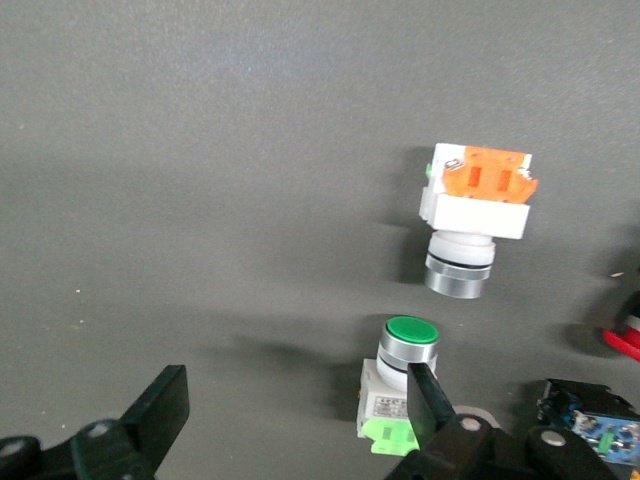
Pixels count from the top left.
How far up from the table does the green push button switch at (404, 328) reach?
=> In this pose, the height of the green push button switch at (404, 328) is 2.6 centimeters.
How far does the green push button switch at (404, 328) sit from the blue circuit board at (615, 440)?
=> Going straight from the blue circuit board at (615, 440) to the green push button switch at (404, 328) covers 11.2 centimeters.
